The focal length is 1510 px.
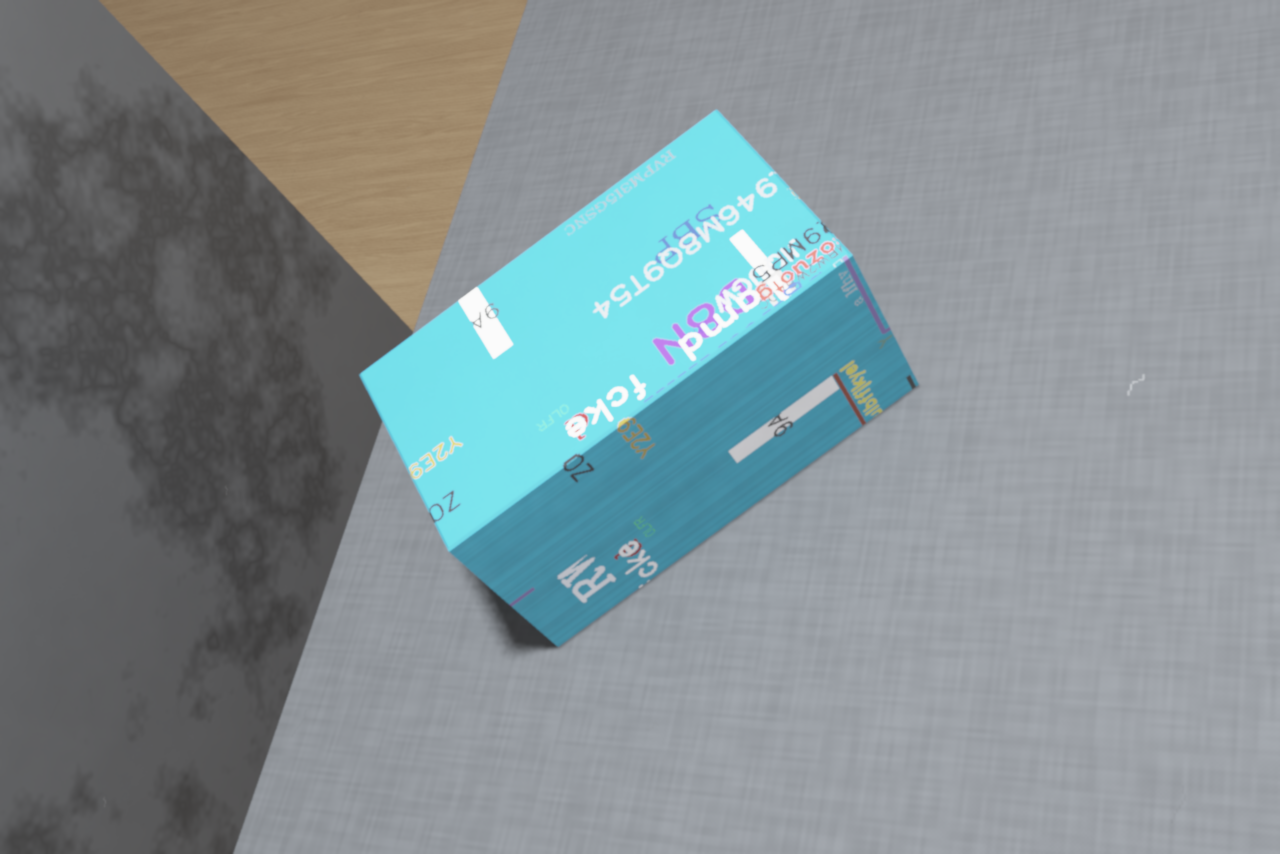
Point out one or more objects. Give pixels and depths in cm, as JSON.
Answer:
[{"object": "box", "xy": [637, 380], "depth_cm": 40.8}]

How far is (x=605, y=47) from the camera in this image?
1.948 ft

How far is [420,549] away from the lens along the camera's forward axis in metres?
0.500

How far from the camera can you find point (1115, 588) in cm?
39.3

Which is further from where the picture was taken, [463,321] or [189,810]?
[189,810]

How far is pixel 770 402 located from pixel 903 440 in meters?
0.046

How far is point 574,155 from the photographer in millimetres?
569

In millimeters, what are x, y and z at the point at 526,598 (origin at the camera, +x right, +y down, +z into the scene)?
(-33, 49, 434)

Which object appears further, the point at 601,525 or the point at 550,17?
the point at 550,17

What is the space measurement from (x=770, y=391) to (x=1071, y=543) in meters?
0.091

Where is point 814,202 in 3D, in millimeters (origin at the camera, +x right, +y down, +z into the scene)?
(58, -75, 506)

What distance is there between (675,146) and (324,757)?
0.714ft

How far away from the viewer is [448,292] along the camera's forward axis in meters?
0.559

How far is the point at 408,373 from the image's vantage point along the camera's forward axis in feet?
1.466

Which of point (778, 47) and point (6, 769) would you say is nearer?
point (778, 47)

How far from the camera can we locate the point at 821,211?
1.648 feet

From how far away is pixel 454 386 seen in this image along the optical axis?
43.6 centimetres

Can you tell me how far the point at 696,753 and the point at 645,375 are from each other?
4.18 inches
